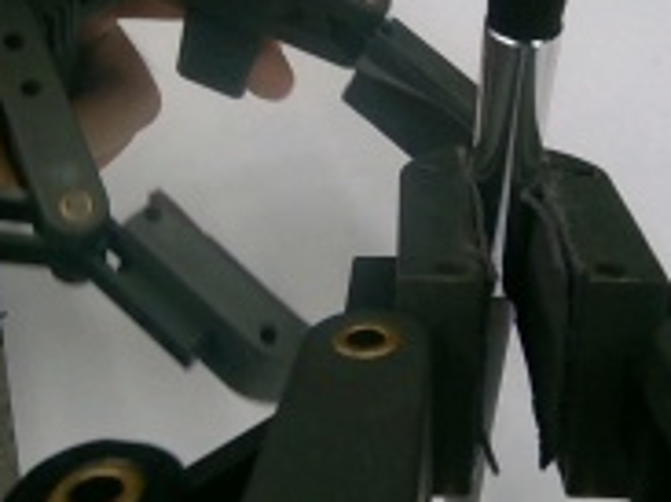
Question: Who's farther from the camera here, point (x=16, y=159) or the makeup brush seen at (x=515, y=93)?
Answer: point (x=16, y=159)

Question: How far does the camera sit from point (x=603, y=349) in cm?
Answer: 7.5 cm

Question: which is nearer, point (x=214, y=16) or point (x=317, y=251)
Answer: point (x=214, y=16)

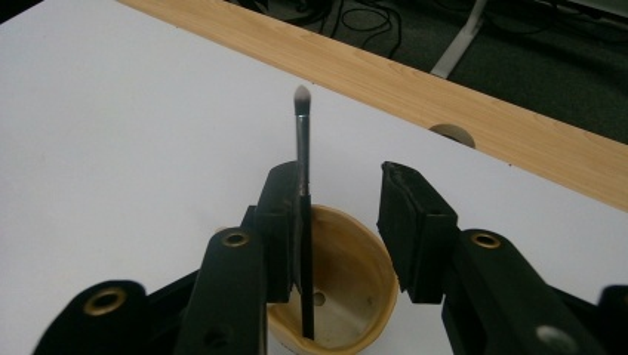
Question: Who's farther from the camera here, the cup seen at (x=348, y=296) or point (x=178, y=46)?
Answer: point (x=178, y=46)

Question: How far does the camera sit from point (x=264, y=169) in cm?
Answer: 28.1 cm

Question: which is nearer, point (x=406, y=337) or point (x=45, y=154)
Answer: point (x=406, y=337)

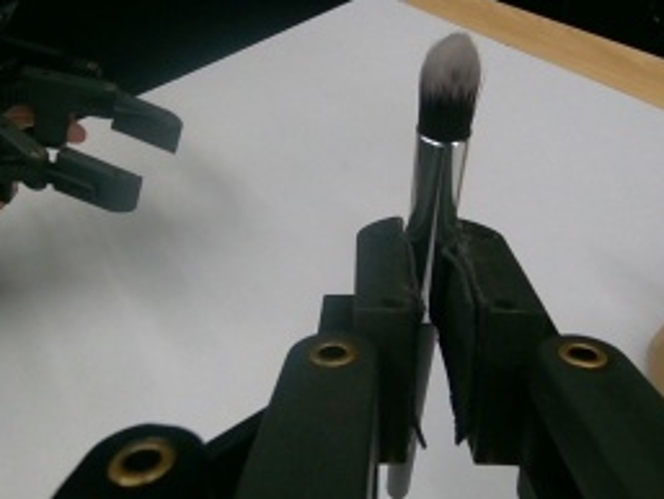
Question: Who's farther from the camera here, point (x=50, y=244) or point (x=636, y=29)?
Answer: point (x=636, y=29)

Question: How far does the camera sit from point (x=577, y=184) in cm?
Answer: 36.1 cm

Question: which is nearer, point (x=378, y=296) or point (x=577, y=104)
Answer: point (x=378, y=296)

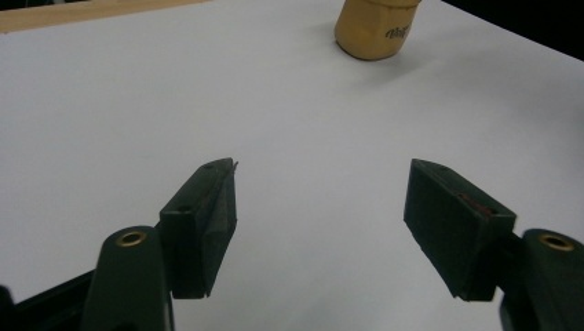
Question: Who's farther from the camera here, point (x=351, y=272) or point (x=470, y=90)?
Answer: point (x=470, y=90)

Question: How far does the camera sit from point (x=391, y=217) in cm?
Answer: 20.4 cm

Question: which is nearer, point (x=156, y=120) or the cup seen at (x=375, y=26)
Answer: point (x=156, y=120)

